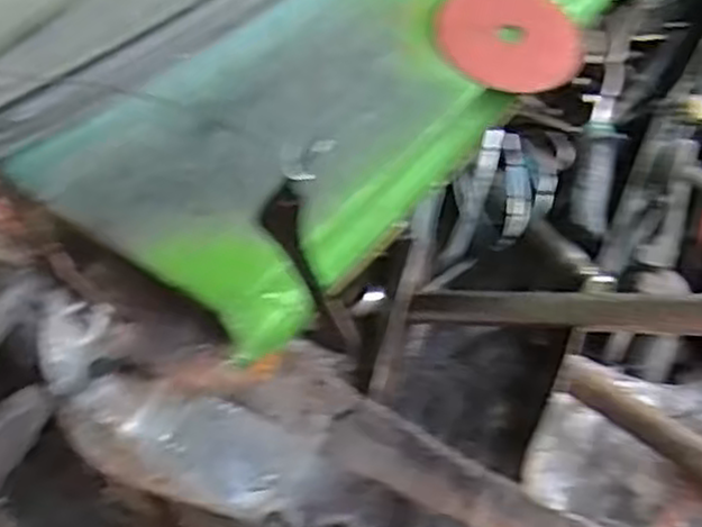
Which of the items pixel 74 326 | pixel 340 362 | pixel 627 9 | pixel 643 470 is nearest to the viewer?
pixel 643 470

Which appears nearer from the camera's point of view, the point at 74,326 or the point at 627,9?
the point at 74,326

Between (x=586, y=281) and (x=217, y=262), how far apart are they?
21.8 centimetres

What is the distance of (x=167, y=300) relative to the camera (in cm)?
51.9

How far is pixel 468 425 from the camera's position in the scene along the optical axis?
55.9cm

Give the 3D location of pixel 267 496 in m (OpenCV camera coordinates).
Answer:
(-0.052, 0.149, 0.569)

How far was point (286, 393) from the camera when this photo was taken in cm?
48.8

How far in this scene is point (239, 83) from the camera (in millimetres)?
554

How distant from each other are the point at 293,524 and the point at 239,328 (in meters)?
0.141

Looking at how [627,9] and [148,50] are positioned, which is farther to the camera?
[627,9]

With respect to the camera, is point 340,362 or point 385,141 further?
point 340,362

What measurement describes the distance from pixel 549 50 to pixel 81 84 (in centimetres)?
30.6

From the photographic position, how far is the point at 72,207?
20.27 inches

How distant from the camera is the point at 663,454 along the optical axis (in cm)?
48.6

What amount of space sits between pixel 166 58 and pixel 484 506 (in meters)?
0.335

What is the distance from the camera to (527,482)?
50.7 centimetres

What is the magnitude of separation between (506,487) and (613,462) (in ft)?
0.307

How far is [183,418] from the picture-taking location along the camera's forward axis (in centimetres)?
60.9

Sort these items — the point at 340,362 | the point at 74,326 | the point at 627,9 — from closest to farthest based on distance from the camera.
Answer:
1. the point at 74,326
2. the point at 340,362
3. the point at 627,9

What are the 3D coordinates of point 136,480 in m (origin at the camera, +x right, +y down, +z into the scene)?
(-0.139, 0.141, 0.586)

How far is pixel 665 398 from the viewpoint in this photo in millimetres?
528

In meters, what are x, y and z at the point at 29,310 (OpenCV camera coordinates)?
(-0.183, 0.026, 0.517)

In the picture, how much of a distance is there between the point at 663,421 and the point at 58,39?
43.9 centimetres
